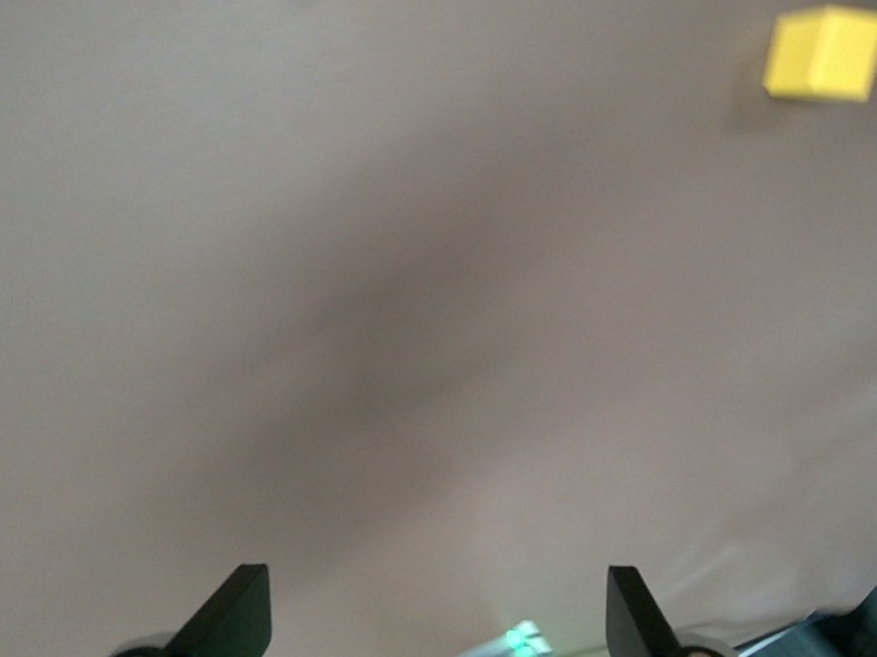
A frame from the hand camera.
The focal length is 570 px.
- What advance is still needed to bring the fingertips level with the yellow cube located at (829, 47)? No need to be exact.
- ~0.24 m.
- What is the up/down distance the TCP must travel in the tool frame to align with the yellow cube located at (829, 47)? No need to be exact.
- 0.25 m up.
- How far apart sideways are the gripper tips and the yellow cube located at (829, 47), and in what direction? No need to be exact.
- 0.25 m right.
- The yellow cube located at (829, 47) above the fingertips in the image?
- Yes.
